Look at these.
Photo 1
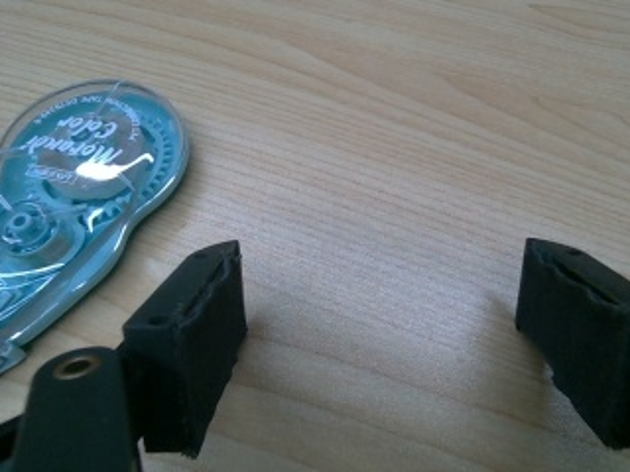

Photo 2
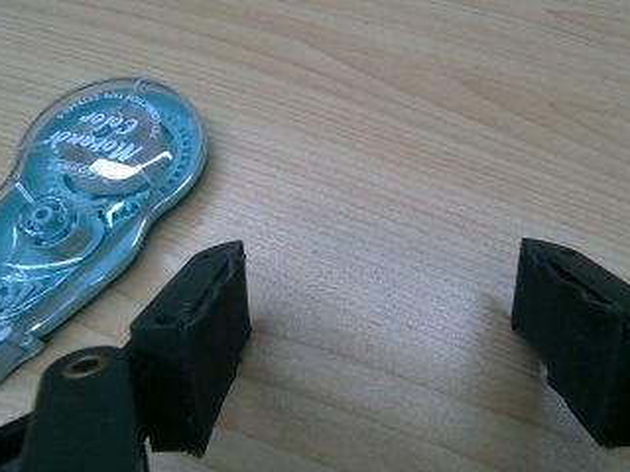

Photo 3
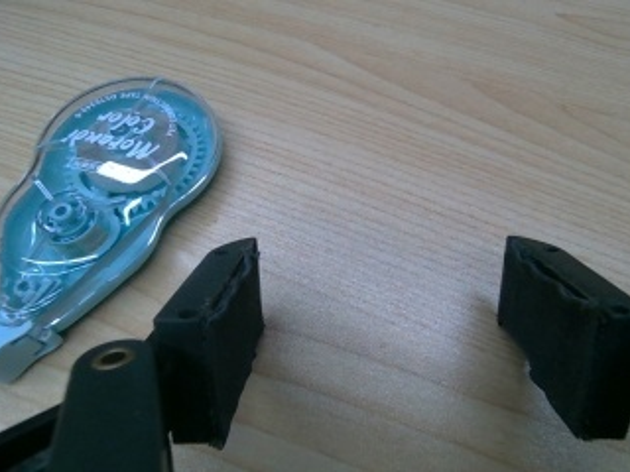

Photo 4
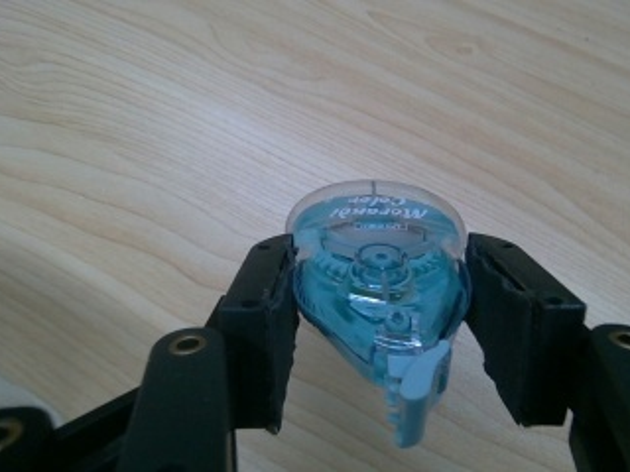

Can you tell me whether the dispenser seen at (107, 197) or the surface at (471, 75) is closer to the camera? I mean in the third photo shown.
dispenser seen at (107, 197)
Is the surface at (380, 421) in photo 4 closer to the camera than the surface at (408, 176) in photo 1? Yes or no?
No.
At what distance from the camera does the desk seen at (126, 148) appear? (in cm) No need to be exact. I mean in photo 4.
21
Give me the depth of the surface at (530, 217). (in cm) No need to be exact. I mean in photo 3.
12
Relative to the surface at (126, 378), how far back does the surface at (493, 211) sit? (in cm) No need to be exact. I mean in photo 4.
3
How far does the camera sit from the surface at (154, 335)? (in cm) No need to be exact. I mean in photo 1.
6
